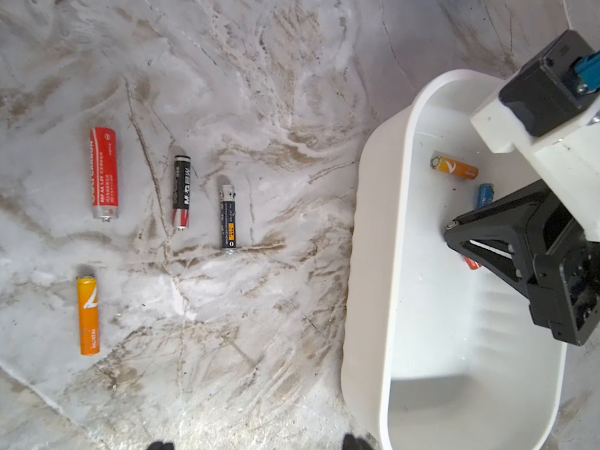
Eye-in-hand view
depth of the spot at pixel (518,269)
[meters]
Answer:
0.240 m
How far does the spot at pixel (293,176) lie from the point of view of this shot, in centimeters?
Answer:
25.4 cm
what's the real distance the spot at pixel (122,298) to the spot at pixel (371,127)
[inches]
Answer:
8.4 in
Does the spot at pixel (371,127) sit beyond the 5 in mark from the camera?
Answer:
yes
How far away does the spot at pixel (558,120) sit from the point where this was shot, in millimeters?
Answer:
190 mm
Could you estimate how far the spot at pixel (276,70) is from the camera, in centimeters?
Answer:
25.0 cm
